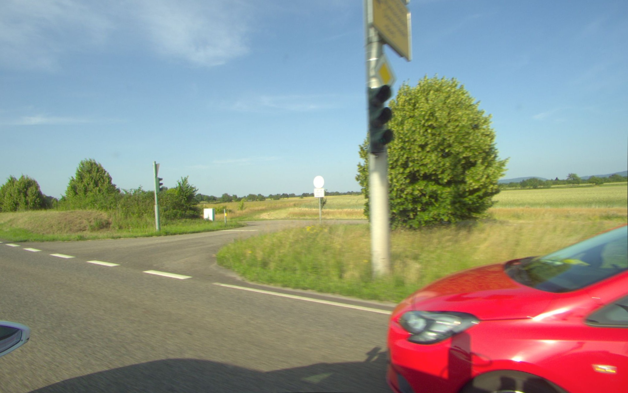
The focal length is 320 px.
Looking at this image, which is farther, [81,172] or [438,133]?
[81,172]

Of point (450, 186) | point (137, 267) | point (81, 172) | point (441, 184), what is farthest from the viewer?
point (81, 172)

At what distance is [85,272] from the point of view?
7.75 metres

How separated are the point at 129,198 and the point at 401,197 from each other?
2136cm

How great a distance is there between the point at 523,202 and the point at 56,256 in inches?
1818

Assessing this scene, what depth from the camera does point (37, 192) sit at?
4209cm

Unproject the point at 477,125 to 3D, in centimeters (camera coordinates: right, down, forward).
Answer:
(732, -333, 1446)

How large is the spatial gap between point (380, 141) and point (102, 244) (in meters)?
13.3

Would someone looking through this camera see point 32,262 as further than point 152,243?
No

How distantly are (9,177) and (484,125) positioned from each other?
68852 mm

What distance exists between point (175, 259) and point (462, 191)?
35.9 feet

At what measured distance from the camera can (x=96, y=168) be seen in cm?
3448

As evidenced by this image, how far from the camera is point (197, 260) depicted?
921cm

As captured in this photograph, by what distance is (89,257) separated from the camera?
34.0ft

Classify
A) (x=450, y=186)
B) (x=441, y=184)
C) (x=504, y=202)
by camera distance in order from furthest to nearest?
(x=504, y=202)
(x=450, y=186)
(x=441, y=184)

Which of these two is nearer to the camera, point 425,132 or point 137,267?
point 137,267

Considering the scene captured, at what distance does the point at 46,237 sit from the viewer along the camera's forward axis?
1663 cm

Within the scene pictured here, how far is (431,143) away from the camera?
42.8 feet

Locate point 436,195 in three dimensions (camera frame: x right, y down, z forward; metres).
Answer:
(5.50, -0.29, 14.43)

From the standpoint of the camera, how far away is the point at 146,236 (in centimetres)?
1764

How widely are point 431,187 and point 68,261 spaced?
1301cm

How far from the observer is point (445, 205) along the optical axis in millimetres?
13454

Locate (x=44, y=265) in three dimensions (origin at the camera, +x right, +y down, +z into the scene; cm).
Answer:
(-742, 167, 885)
